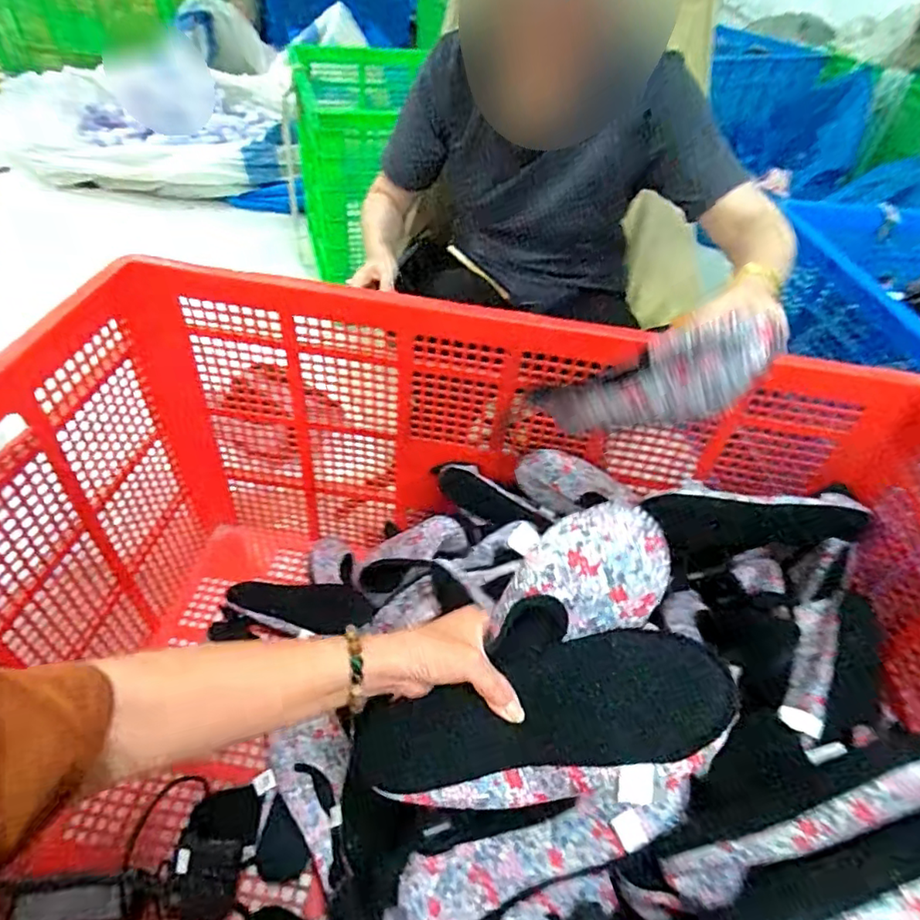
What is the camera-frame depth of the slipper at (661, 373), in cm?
50.2
